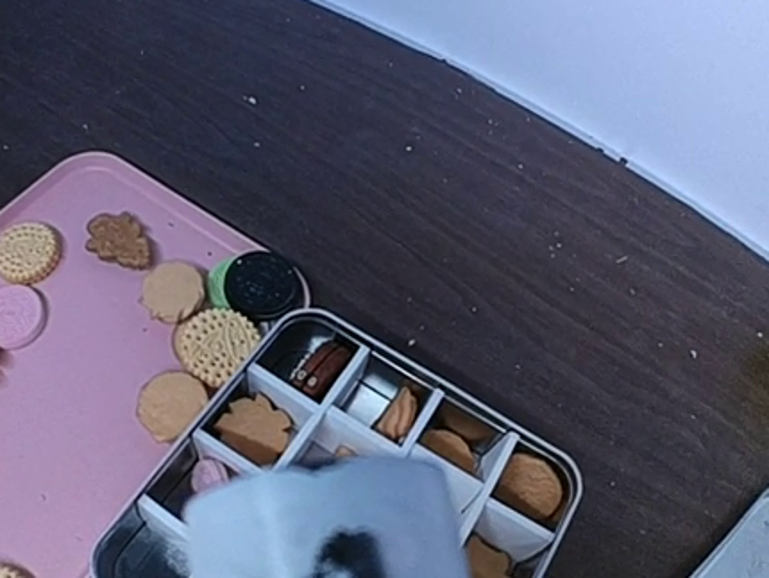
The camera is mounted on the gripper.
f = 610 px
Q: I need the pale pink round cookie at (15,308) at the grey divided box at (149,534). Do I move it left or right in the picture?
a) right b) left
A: a)
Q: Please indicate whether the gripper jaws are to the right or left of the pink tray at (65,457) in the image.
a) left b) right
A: b)
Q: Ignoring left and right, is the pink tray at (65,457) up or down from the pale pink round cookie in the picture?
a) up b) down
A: b)
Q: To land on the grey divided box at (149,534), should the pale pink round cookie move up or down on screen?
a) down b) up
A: a)
